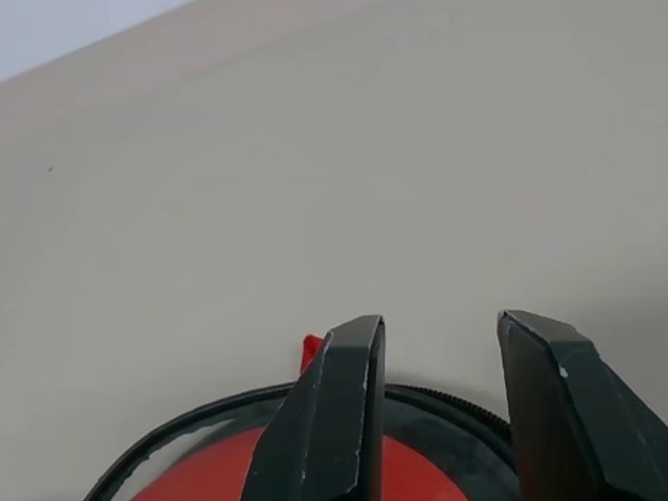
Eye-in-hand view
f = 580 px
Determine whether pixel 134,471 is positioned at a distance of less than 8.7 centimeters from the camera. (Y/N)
N
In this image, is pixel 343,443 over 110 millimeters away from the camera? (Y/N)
N
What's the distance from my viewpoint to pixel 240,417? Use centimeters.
Somewhere near 19 centimeters.
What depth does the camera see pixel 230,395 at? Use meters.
Close to 0.21 meters.
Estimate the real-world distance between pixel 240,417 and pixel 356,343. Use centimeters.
They're about 12 centimeters apart.
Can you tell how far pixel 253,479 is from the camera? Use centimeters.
6 centimeters, roughly.
